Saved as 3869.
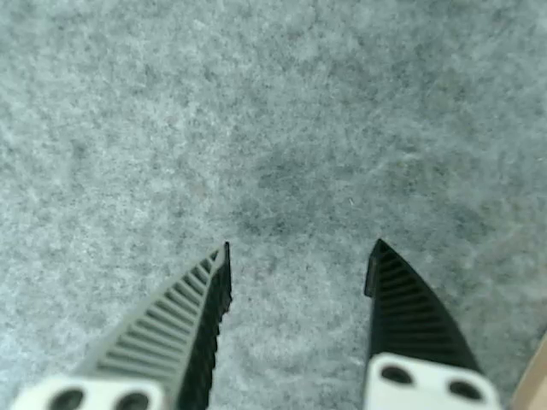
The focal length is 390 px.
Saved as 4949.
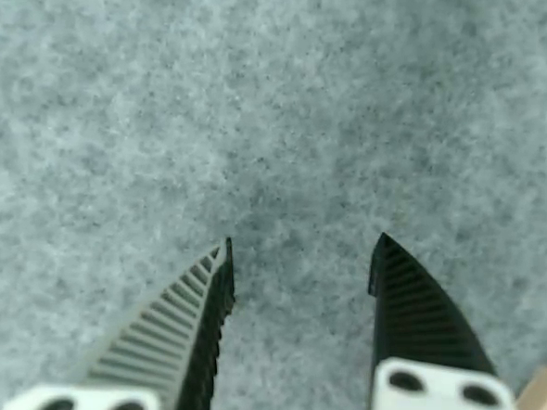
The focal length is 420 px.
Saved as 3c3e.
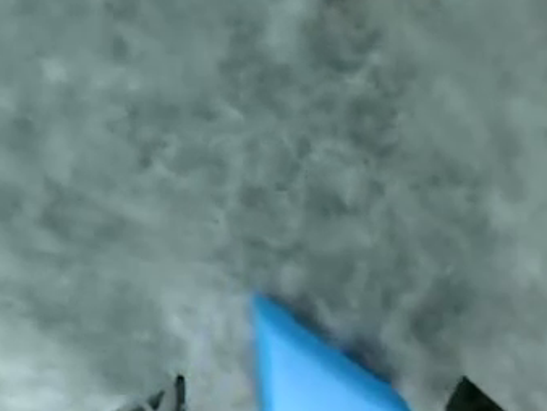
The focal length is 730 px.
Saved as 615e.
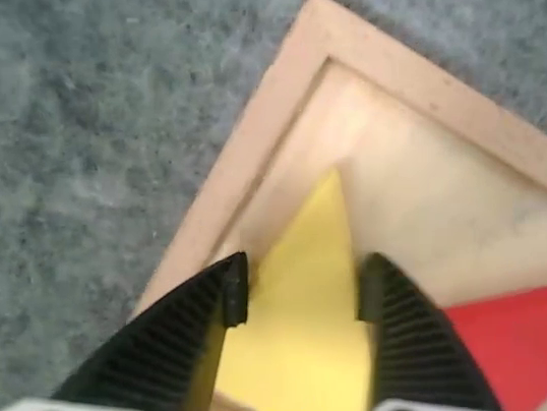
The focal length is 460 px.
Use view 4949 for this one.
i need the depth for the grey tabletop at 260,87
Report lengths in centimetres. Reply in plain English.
The z-distance from the camera to the grey tabletop at 260,87 is 11.6 cm.
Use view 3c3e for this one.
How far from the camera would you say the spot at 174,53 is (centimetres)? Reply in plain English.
Measured from the camera, the spot at 174,53 is 9.7 cm away.
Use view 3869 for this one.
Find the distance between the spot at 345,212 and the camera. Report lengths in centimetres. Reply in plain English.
The spot at 345,212 appears at a camera distance of 13.6 cm.
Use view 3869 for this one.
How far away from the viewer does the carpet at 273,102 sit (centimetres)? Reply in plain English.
The depth of the carpet at 273,102 is 12.4 cm.
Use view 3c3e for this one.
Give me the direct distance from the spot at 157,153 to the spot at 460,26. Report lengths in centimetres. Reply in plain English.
The Euclidean distance from the spot at 157,153 to the spot at 460,26 measures 4.4 cm.
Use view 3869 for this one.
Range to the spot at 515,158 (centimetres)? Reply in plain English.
The camera's distance to the spot at 515,158 comes out to 13.5 cm.
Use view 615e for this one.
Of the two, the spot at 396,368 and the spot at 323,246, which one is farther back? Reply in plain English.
Between the spot at 396,368 and the spot at 323,246, the one lying at greater depth is the spot at 323,246.
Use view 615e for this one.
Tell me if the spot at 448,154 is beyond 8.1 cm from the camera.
yep
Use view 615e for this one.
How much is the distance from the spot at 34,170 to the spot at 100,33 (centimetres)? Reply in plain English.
Between the spot at 34,170 and the spot at 100,33, the distance is 3.9 cm.
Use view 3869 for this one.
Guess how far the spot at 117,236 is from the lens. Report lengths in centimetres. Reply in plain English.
From the look of it, the spot at 117,236 is 13.4 cm from the camera.
